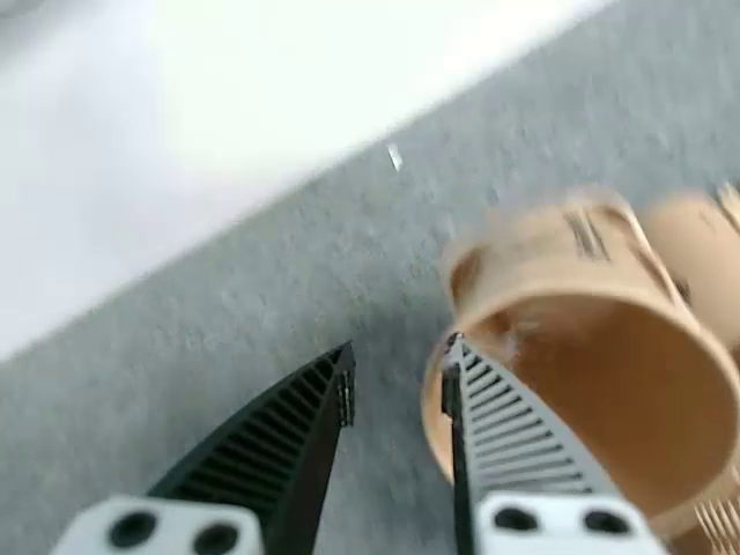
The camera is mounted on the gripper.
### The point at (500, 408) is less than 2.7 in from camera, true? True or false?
False

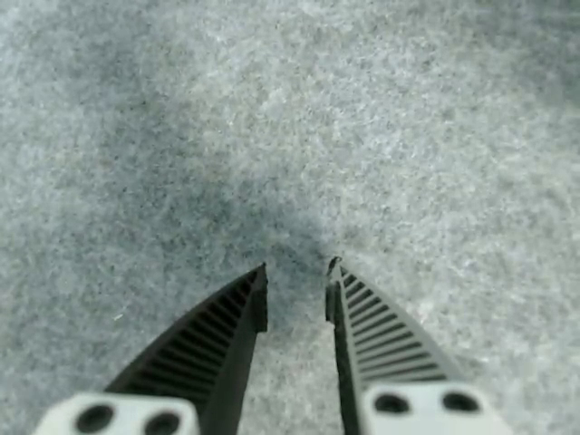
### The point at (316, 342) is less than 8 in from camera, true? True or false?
True

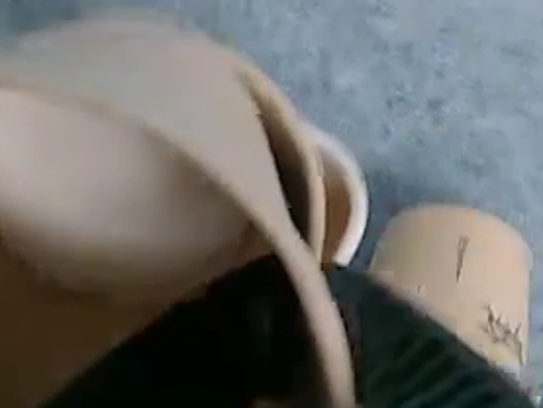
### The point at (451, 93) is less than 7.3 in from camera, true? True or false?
False

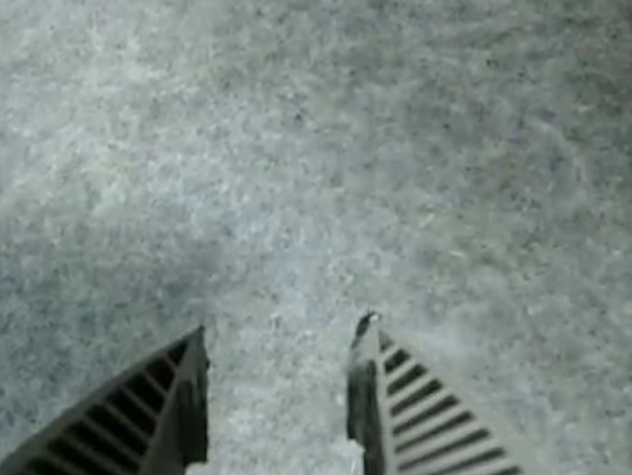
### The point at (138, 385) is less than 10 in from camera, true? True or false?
True

